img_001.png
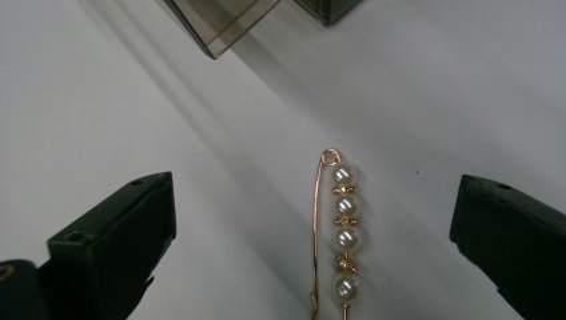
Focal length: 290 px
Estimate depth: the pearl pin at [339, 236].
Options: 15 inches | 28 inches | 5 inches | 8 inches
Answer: 5 inches
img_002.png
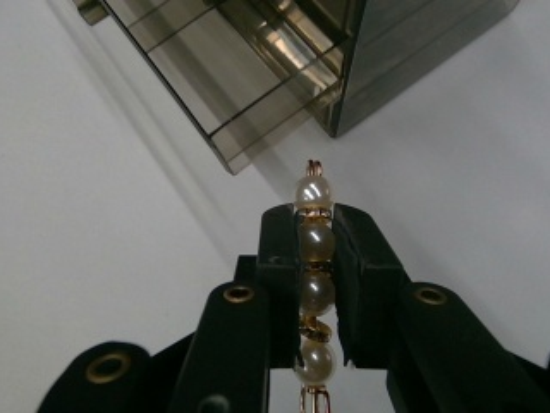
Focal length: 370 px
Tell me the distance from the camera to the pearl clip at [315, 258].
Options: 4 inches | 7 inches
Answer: 4 inches
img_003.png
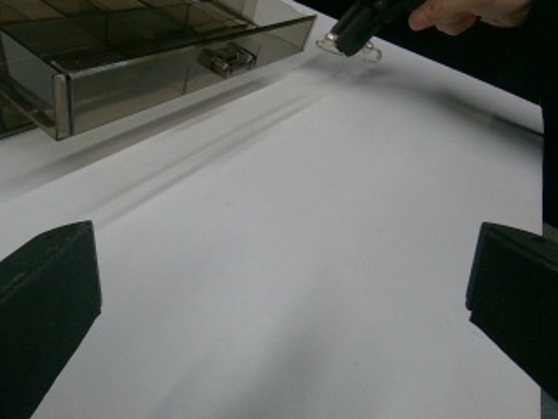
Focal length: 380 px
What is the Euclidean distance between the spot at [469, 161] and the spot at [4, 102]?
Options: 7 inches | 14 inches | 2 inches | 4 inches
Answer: 14 inches
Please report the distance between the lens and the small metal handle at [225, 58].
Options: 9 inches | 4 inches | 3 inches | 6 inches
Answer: 9 inches
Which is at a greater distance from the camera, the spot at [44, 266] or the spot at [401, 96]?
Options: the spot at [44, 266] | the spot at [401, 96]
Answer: the spot at [401, 96]
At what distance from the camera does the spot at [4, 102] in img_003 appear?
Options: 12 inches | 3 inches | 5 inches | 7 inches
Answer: 7 inches
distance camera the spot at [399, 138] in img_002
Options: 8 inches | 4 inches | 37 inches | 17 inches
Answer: 8 inches
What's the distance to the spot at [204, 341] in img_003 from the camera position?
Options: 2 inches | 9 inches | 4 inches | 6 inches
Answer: 6 inches
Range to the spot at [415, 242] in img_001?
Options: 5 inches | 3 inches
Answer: 5 inches
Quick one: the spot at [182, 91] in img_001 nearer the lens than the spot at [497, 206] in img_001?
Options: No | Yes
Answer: No
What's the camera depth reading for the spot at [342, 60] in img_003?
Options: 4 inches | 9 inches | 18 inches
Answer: 18 inches
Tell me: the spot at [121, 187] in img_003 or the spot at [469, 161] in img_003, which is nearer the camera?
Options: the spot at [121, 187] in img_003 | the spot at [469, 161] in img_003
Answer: the spot at [121, 187] in img_003
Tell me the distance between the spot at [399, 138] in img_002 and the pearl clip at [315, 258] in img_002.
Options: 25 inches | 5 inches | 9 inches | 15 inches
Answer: 5 inches
